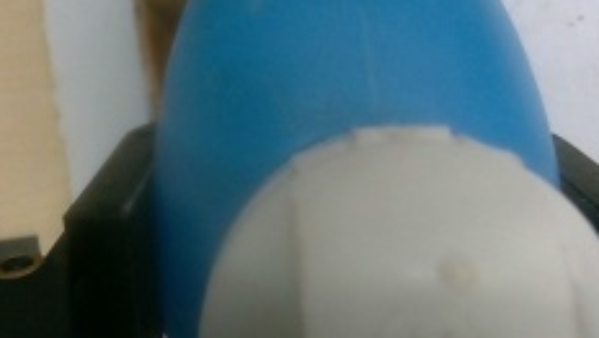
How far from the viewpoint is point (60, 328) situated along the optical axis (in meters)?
0.06

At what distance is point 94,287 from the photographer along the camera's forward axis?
0.252 ft

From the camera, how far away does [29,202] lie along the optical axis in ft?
1.52

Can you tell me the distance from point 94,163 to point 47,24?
11.8cm

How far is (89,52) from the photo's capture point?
437 millimetres

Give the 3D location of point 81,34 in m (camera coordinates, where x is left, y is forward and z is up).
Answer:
(0.174, 0.436, 0.107)

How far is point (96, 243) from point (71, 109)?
404 mm

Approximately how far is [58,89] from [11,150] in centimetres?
7.0

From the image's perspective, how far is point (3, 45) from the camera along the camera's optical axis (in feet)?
1.48

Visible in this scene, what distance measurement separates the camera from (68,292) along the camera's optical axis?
0.223 ft

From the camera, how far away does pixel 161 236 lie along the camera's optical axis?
3.23 inches

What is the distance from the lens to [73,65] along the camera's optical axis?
1.440 feet

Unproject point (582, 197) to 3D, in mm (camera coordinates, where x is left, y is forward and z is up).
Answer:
(-41, 83, -4)

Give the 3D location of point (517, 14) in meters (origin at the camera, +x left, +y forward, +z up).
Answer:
(-0.160, 0.410, 0.114)

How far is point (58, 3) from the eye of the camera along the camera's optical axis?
1.427 feet

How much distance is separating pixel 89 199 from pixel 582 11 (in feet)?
1.39
